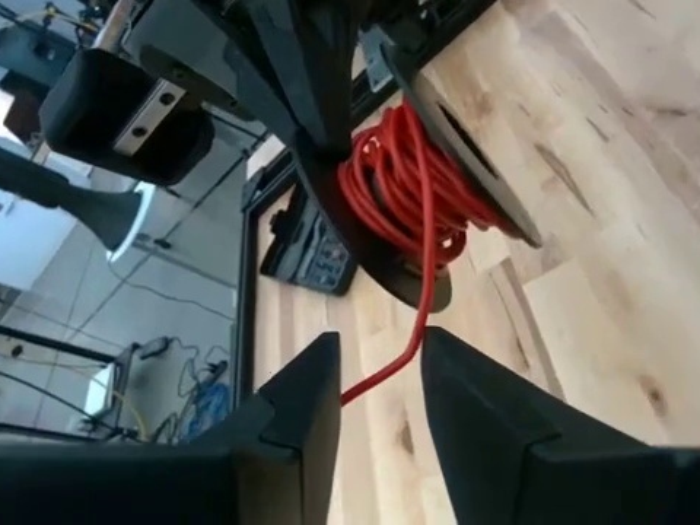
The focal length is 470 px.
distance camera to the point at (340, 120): 0.14 metres
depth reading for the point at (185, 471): 0.03 metres
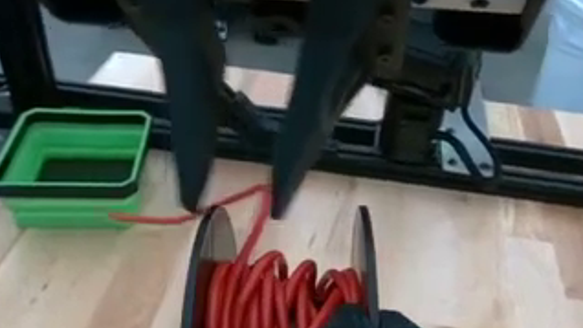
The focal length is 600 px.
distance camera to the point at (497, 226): 0.52 metres
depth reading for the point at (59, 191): 0.46 metres
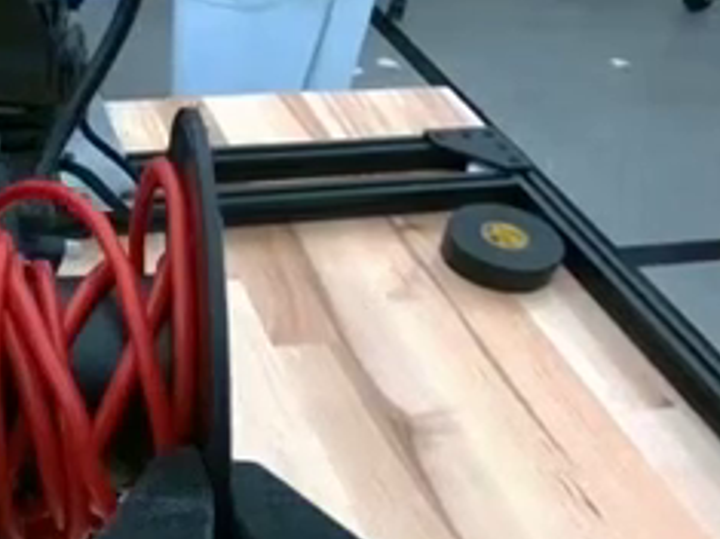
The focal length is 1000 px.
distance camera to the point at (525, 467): 0.56 metres
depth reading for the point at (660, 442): 0.60 metres
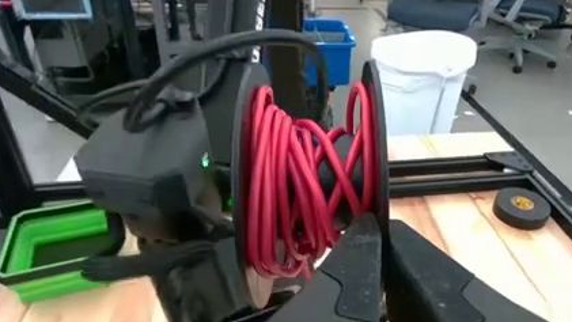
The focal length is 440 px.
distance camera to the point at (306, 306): 0.06 metres
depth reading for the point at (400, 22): 2.64 metres
